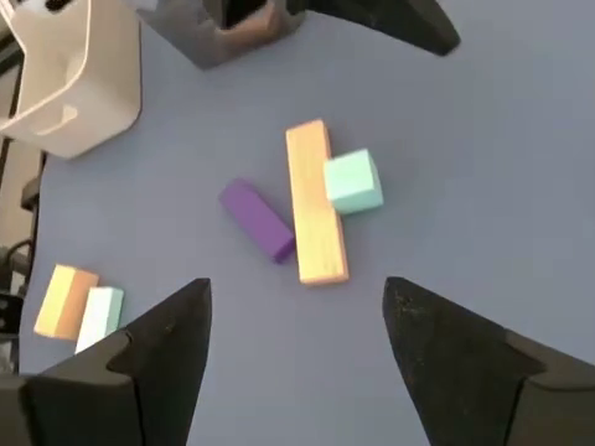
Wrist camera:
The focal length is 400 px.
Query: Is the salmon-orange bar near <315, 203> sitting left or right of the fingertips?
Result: Right
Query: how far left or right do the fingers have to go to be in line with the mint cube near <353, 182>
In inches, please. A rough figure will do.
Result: Right by 2 inches
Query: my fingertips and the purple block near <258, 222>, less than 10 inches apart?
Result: Yes
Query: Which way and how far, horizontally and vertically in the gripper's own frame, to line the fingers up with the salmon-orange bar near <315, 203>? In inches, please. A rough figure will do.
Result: Right by 1 inch, then down by 1 inch
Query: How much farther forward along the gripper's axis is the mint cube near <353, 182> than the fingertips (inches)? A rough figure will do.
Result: Approx. 6 inches
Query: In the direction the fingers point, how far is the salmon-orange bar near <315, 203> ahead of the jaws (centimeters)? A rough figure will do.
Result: Approx. 16 centimeters
